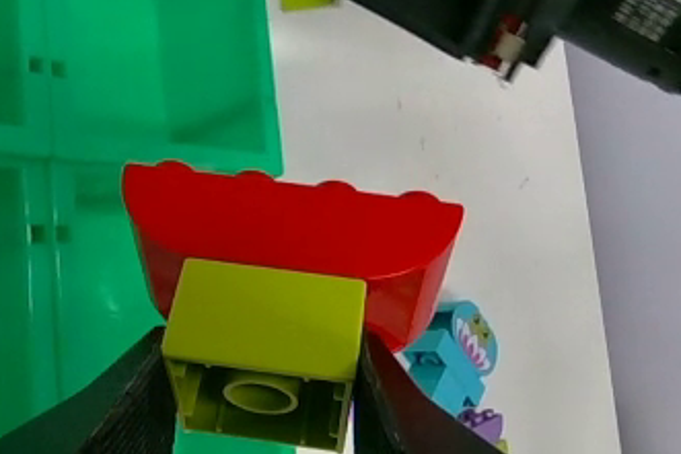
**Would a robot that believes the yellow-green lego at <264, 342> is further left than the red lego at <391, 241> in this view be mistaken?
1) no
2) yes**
1

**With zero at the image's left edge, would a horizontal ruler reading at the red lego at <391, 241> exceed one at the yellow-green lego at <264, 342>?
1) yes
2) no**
1

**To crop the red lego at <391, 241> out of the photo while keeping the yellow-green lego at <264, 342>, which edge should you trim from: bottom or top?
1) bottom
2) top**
2

